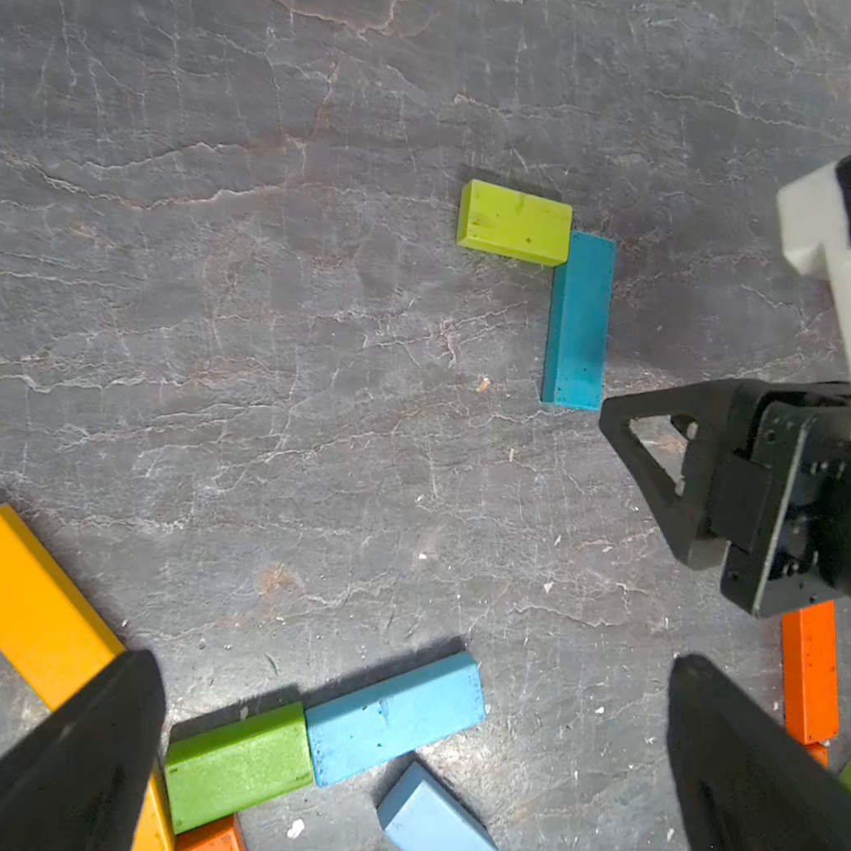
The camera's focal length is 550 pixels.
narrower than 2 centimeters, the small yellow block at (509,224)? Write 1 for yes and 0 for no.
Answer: 0
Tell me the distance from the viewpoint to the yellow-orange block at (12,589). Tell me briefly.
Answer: Maybe 22.2 centimeters.
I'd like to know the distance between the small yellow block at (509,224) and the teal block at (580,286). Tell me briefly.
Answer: It comes to 5.1 centimeters.
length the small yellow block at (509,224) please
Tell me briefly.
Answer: close to 6.2 centimeters
